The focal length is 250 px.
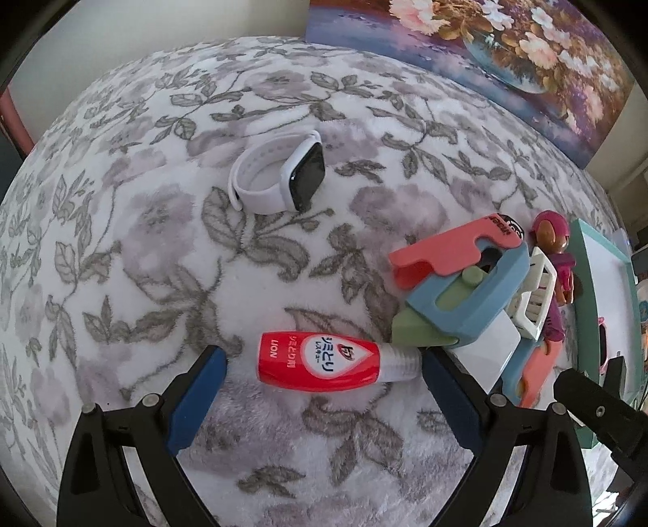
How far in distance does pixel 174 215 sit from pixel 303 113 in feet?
0.426

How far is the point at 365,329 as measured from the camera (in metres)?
0.124

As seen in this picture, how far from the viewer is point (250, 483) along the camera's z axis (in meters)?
0.091

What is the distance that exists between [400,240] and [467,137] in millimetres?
165

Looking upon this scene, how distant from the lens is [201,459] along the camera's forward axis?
0.091 m

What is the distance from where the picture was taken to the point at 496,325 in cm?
10.4

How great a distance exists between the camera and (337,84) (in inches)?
7.83

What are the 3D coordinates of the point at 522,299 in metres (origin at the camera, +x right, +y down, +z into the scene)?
(0.111, 0.012, 0.106)

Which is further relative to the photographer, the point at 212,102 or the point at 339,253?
the point at 212,102

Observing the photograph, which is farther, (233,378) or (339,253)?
(339,253)

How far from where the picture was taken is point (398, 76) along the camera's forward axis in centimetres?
22.5

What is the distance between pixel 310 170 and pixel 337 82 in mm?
163

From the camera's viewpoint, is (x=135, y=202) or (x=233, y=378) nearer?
(x=233, y=378)

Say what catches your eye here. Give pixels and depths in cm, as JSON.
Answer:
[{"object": "red-and-white bottle", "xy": [324, 361], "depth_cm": 9.7}]

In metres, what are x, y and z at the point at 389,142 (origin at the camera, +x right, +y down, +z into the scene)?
(0.052, -0.107, 0.171)

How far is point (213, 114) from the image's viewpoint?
16.9 centimetres

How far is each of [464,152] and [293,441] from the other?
25.7cm

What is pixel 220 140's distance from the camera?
15.7 centimetres
